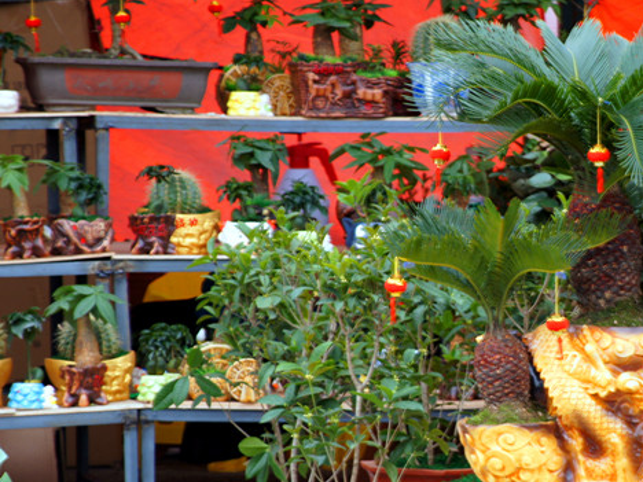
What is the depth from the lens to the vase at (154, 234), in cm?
1572.0
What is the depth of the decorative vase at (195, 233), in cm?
1575.0
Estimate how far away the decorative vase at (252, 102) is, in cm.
1583.0
